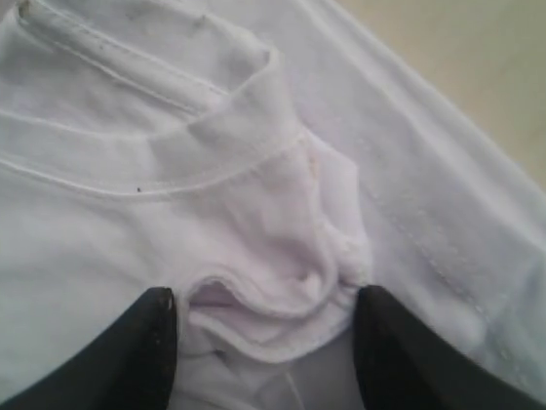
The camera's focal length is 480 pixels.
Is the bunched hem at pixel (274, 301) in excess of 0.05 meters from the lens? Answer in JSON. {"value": true}
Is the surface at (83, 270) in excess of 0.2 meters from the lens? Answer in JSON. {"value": false}
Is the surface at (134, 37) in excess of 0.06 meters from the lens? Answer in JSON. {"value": true}
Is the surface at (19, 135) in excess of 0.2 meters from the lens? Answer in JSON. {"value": false}
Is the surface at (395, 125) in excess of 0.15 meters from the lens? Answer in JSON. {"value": false}
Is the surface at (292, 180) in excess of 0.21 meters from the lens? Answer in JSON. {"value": false}
